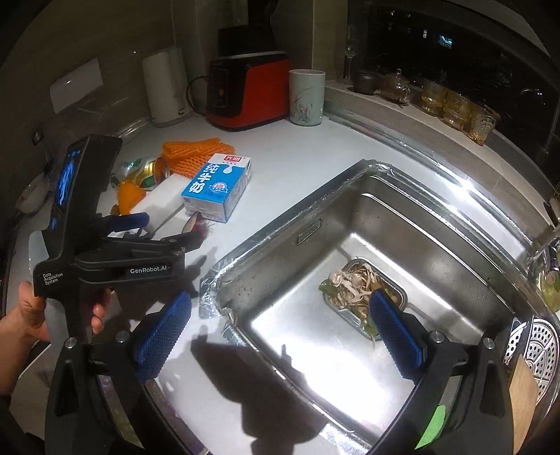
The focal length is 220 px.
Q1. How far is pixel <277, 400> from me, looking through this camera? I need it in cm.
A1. 15.2 cm.

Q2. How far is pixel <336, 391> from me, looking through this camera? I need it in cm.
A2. 28.7 cm.

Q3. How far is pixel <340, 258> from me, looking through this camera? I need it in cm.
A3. 47.1 cm.

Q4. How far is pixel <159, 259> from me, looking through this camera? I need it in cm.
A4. 14.3 cm.

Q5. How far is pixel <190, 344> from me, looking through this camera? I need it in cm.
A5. 18.4 cm.

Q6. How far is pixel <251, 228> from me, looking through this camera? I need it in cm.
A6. 28.1 cm.

